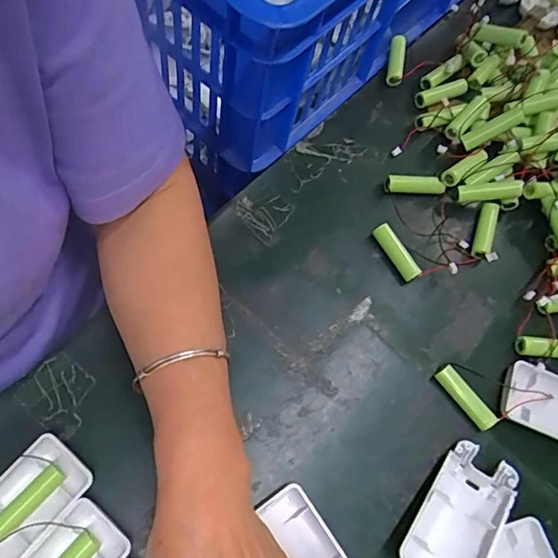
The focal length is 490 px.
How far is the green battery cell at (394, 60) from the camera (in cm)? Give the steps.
Edge pixels: (399, 34), (393, 87)
Real size ≈ 5.0 cm
Apparent size = √((399 − 393)² + (87 − 34)²) = 53 px
Depth = focal length × real size / apparent size = 490 × 5.0 / 53 = 46.2 cm
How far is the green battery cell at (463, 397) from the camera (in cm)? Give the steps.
Edge pixels: (440, 369), (492, 427)
Real size ≈ 5.6 cm
Apparent size = √((492 − 440)² + (427 − 369)²) = 78 px
Depth = focal length × real size / apparent size = 490 × 5.6 / 78 = 35.2 cm
